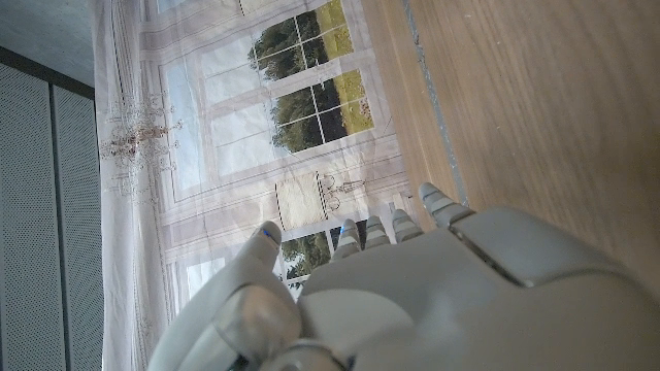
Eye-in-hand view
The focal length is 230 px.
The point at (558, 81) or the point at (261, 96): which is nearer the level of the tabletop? The point at (558, 81).
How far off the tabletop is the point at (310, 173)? 218 mm.
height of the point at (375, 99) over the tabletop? 27 mm.
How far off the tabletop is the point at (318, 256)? 237 mm.
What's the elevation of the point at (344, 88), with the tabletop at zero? 93 mm.
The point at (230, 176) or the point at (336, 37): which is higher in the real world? The point at (230, 176).
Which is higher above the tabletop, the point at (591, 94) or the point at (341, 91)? The point at (341, 91).
